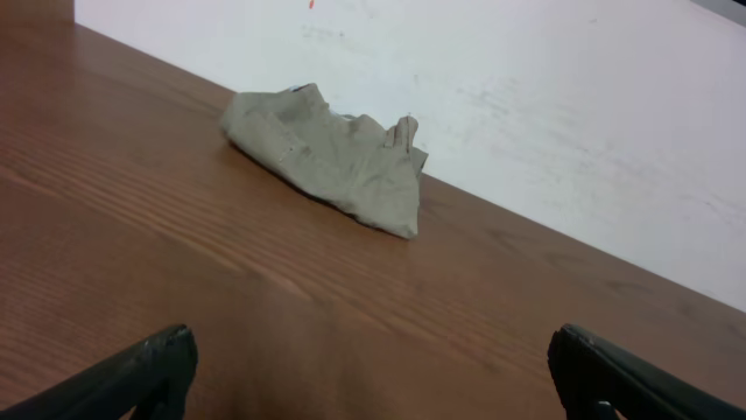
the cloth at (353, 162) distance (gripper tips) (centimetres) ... 37.9
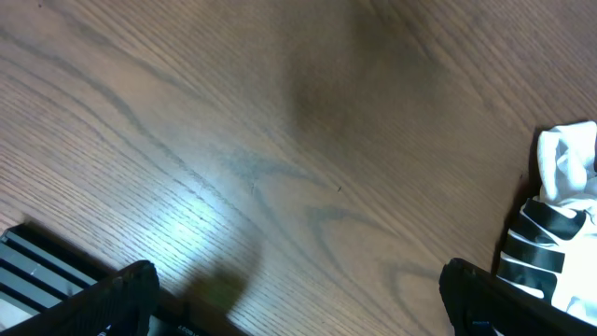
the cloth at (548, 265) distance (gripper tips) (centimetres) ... 38.0
